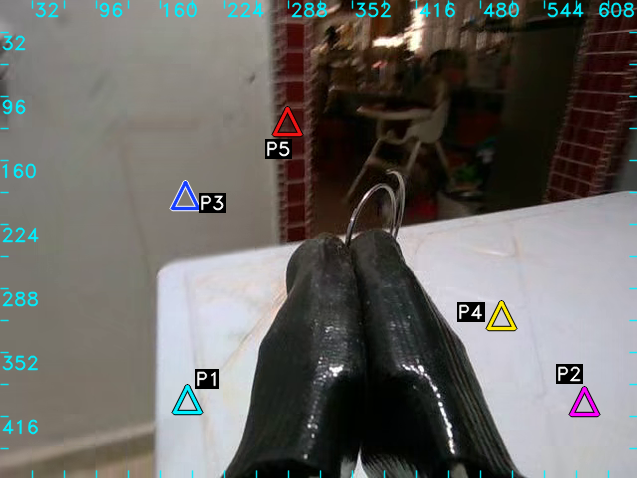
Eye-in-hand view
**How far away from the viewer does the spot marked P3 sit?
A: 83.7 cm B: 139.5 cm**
A

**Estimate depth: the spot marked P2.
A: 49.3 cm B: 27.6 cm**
B

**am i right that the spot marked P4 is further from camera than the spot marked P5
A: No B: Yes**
A

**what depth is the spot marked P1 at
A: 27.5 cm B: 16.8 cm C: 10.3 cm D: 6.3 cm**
A

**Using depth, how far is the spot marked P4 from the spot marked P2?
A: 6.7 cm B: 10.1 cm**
B

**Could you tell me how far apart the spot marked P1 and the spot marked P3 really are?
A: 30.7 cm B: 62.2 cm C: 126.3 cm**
B

